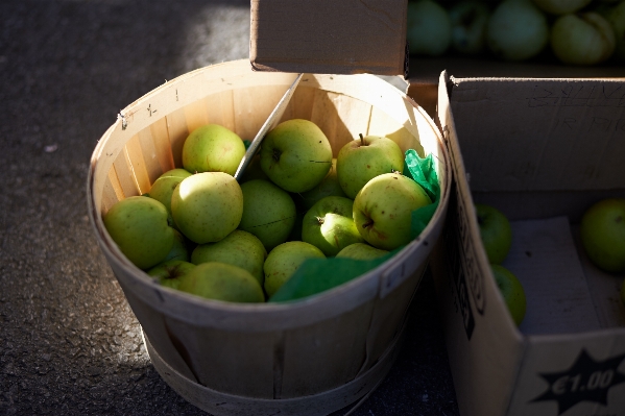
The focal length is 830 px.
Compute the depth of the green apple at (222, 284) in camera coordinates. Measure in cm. About 83.8 centimeters.
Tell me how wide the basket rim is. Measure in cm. Around 32.8 centimeters, I'd say.
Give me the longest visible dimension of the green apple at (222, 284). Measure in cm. I make the green apple at (222, 284) about 8.2 centimeters.
